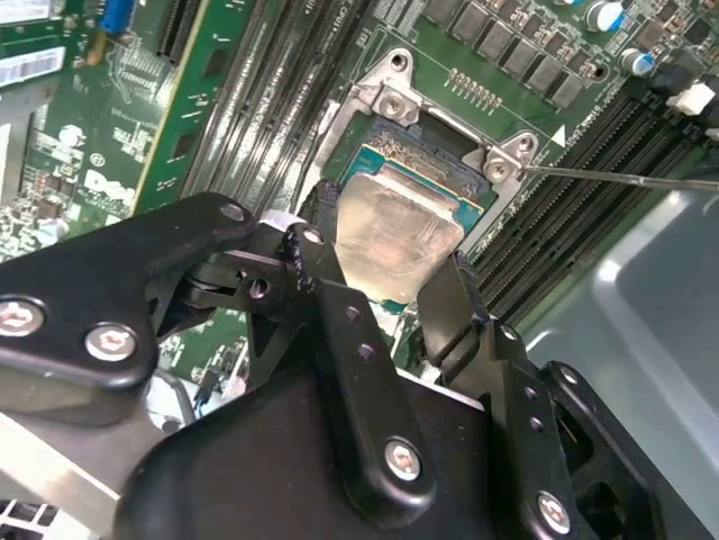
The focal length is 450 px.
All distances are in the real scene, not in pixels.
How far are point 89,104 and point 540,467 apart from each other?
0.180 meters

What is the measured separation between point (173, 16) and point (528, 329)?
0.627ft

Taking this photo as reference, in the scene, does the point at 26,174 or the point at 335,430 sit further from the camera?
the point at 26,174

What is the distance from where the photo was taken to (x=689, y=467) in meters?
0.130

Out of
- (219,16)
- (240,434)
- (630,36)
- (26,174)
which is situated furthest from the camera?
(26,174)

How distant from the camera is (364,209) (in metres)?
0.140

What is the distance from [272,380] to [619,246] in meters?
0.171

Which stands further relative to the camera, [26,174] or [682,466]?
[26,174]

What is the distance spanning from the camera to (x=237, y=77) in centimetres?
15.2

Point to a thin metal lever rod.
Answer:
[629,178]

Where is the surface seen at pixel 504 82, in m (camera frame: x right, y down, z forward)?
(0.051, -0.064, 0.154)

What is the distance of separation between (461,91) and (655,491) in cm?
12.8

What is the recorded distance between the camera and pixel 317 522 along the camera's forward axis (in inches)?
2.18

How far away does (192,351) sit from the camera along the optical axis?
227 millimetres

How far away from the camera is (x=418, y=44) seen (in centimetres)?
14.7

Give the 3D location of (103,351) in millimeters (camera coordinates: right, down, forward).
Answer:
(-34, 11, 59)

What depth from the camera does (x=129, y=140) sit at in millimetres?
167

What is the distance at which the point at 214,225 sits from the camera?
0.317 ft

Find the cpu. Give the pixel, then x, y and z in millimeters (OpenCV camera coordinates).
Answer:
(396, 234), at (12, -11, 145)
